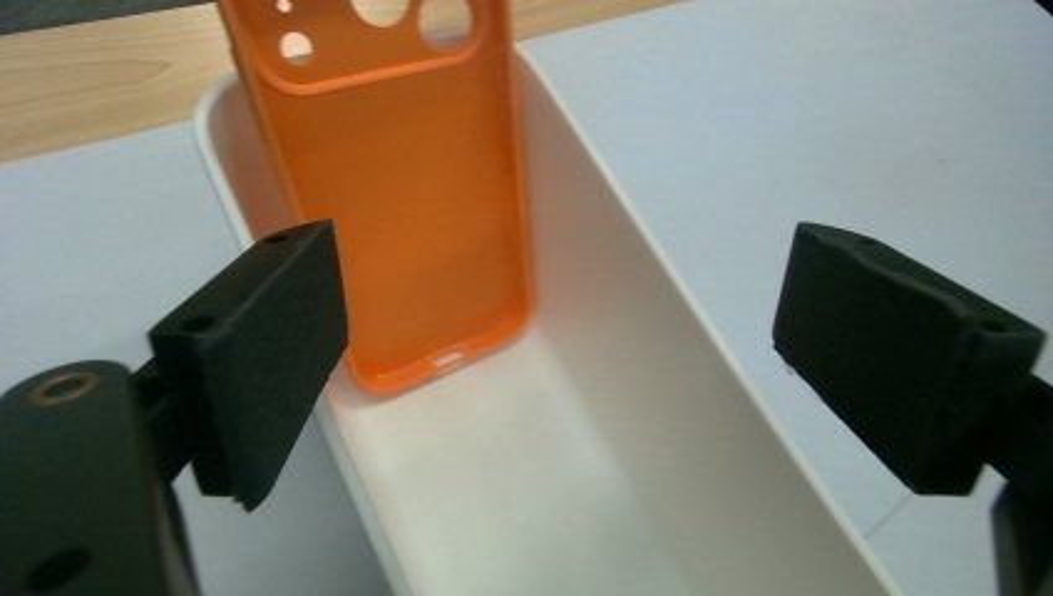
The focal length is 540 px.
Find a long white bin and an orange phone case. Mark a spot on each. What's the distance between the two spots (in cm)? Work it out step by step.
Long white bin: at (646, 410), depth: about 17.8 cm
Orange phone case: at (401, 202), depth: about 17.0 cm
Offset across the image: about 10.4 cm
Depth offset = 17.8 - 17.0 = 0.8 cm
Straight-line distance = sqrt(offset across the image^2 + depth offset^2) = sqrt(10.4^2 + 0.8^2) = 10.4 cm
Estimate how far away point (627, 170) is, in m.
0.280
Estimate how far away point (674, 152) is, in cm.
29.4
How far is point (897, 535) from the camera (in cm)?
22.4
